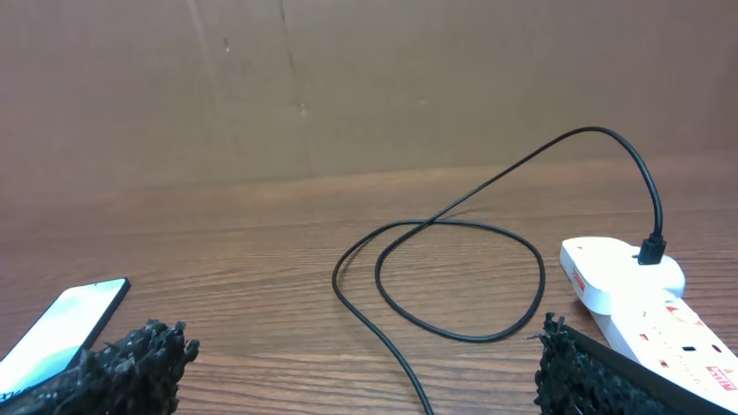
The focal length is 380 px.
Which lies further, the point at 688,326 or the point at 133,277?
the point at 133,277

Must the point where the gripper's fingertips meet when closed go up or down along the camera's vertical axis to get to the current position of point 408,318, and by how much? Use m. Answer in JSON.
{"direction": "down", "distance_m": 0.068}

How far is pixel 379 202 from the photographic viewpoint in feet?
1.79

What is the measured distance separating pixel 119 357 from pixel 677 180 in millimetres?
632

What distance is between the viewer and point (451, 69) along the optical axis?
0.56 meters

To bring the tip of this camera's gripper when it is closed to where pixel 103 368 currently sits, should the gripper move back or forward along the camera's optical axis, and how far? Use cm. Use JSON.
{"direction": "back", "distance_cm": 2.8}

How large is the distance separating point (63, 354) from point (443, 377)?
0.34 m

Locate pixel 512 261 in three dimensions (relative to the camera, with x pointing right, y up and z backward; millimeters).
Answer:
(155, -59, -394)

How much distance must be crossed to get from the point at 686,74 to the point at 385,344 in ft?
1.88

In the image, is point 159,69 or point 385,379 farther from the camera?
point 159,69

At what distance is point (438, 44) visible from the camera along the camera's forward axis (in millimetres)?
542

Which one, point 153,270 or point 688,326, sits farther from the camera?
point 153,270

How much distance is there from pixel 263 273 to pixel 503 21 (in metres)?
0.46

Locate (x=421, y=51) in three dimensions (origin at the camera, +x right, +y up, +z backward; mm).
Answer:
(82, 226, -548)

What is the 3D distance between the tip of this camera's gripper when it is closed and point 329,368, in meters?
0.23

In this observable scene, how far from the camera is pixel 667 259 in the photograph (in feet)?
0.92

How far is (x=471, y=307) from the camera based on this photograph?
0.34 metres

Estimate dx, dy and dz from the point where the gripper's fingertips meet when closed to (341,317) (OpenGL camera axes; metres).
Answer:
(-0.022, -0.071, -0.258)

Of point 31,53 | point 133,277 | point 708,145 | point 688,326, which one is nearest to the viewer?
point 688,326

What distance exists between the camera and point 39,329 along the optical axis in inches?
14.86

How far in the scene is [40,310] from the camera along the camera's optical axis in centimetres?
41.6

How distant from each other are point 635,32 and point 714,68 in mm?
124

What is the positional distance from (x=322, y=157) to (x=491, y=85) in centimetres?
29.3

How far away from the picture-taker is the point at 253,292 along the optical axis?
0.40m

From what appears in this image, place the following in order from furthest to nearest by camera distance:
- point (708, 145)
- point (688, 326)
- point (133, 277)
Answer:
point (708, 145), point (133, 277), point (688, 326)

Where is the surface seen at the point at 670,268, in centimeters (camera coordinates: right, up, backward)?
(22.6, -4.7, -27.5)

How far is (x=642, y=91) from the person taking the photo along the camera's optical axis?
1.772ft
